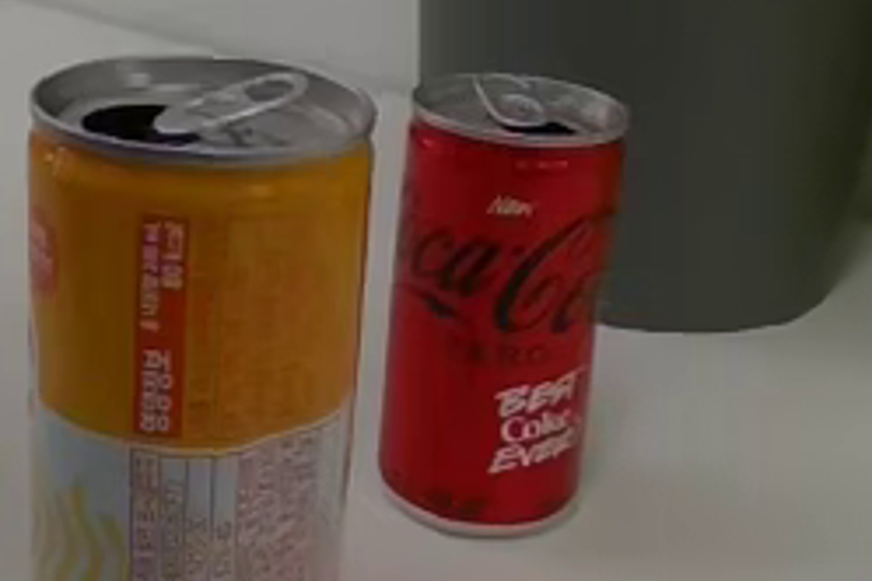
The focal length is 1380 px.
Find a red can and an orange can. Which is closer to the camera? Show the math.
Red can: at (506, 222), depth ≈ 30.7 cm
Orange can: at (197, 278), depth ≈ 19.2 cm
Compare the depths: 19.2 < 30.7
Answer: orange can
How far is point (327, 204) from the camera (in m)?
0.198
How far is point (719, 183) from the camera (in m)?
0.441
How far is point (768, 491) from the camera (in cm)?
36.9
